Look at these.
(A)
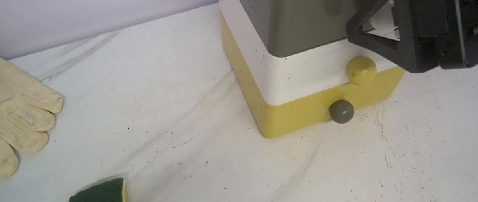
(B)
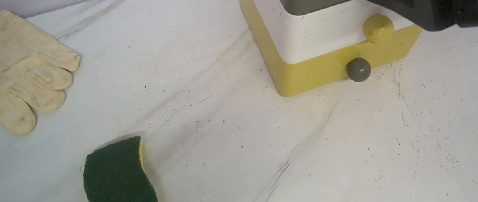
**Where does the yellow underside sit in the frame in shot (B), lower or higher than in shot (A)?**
Higher

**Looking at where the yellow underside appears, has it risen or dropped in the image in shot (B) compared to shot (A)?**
Risen

